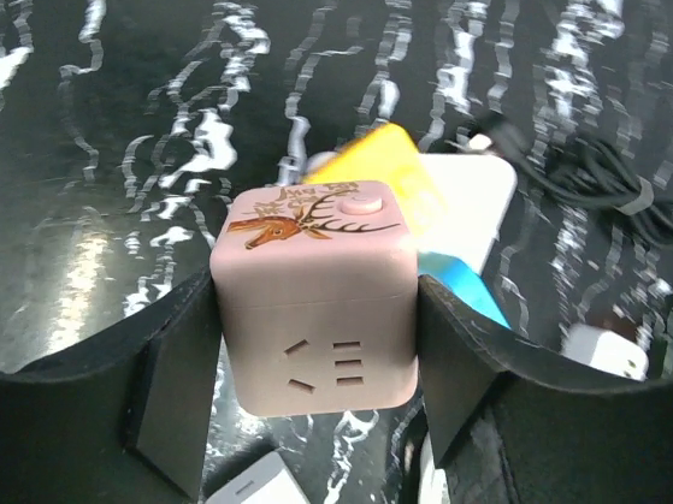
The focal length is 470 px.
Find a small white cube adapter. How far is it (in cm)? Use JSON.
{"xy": [598, 348], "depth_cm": 35.9}
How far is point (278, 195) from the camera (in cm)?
15.2
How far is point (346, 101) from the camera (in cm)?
33.3
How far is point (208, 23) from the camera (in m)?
0.305
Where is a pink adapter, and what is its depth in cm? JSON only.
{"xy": [312, 262], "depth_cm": 11.9}
